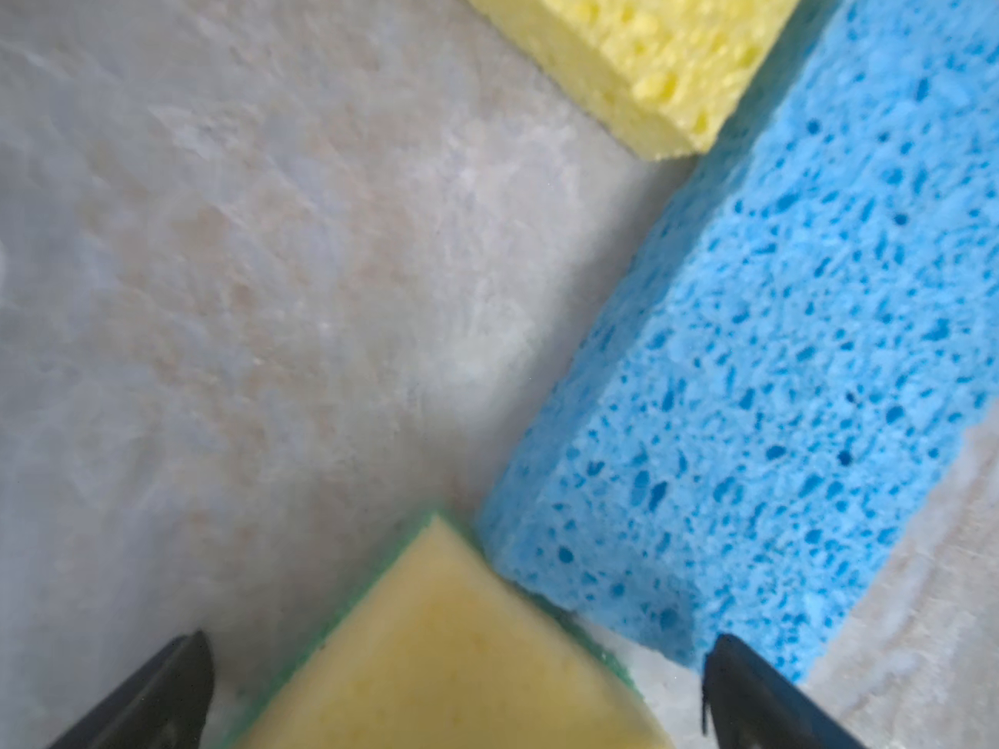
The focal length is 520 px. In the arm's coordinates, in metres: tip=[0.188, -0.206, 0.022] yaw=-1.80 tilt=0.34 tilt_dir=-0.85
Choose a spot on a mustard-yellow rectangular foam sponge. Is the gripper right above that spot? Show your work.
Mustard-yellow rectangular foam sponge: at (423, 718)
Where the gripper would land: (457, 656)
Gap right in the image ≈ -0.008 m
Gap up in the image ≈ -0.003 m
Image right, in the arm's axes = (cos(yaw), sin(yaw)) = (cos(-1.80), sin(-1.80)) = (-0.227, -0.974)
Image up, in the arm's axes = (-sin(yaw), cos(yaw)) = (0.974, -0.227)
Move = gap right × image right + gap up × image up = -0.008 × (-0.227, -0.974) + (-0.003) × (0.974, -0.227) = (-0.001, 0.008) m
New position = tip + move = (0.188, -0.206) + (-0.001, 0.008) = (0.187, -0.198) m
Distance to move = √((-0.001)² + 0.008²) = 0.008 m
Lined up (within 0.02 m)? 0.008 < 0.02, so yes
